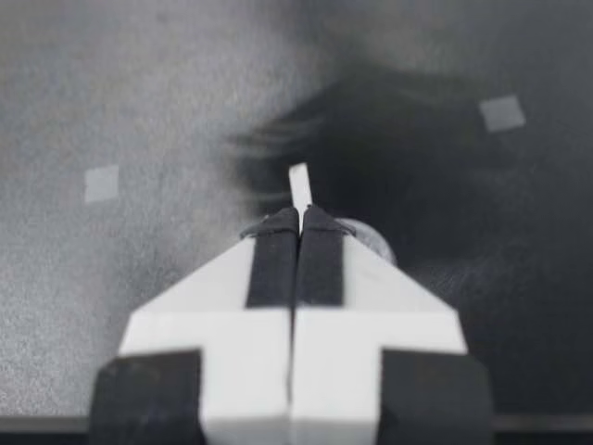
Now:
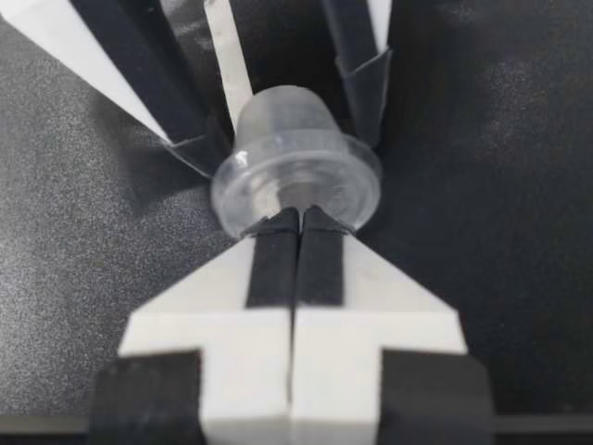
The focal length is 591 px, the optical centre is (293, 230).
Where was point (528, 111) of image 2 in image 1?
[499, 278]
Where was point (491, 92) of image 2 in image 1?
[476, 261]
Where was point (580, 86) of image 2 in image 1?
[534, 267]
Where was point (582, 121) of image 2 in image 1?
[533, 290]
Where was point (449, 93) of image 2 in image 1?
[449, 257]
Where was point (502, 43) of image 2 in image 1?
[486, 230]
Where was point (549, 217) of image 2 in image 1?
[506, 350]
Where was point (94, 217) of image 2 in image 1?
hidden
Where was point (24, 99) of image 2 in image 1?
[150, 212]
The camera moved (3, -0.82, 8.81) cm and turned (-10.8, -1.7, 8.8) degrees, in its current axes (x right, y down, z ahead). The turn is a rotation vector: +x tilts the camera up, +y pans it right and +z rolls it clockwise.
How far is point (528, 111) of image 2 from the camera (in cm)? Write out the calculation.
In image 1: (499, 278)
Lens distortion: small
Corrected for the turn = (499, 278) rotated by (10.8, 1.7, -8.8) degrees = (517, 132)
Disparity in y = 132 − 111 = 21 px
Pixels from centre = 132 − 230 = -98 px
Depth = (focal length × move down − pixels from centre × move ahead) ÷ disparity = (591 × (-0.82) − (-98) × 8.81) ÷ 21 = (-484.62 − (-863.38)) ÷ 21 = 378.76 ÷ 21 = 18.0 cm
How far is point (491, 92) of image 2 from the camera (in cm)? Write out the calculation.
In image 1: (476, 261)
Lens distortion: small
Corrected for the turn = (476, 261) rotated by (10.8, 1.7, -8.8) degrees = (492, 119)
Disparity in y = 119 − 92 = 27 px
Pixels from centre = 119 − 230 = -111 px
Depth = (focal length × move down − pixels from centre × move ahead) ÷ disparity = (591 × (-0.82) − (-111) × 8.81) ÷ 27 = (-484.62 − (-977.91)) ÷ 27 = 493.29 ÷ 27 = 18.3 cm
